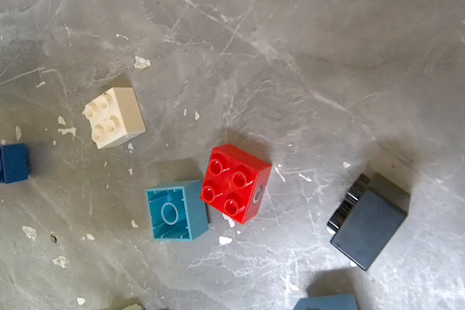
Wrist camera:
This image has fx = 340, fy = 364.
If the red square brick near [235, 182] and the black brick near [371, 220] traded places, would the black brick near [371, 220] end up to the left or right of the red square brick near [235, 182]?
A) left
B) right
A
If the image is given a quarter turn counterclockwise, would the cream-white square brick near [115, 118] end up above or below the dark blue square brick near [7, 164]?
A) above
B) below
A
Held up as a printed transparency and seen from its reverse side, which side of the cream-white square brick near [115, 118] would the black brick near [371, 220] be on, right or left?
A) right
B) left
B
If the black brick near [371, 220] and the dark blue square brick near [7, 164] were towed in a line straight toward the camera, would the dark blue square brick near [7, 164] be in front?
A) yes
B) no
B
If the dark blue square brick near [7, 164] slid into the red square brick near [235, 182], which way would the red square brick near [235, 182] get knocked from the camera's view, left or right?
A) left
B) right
B
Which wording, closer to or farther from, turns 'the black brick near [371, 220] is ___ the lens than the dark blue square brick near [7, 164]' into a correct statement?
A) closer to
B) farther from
A
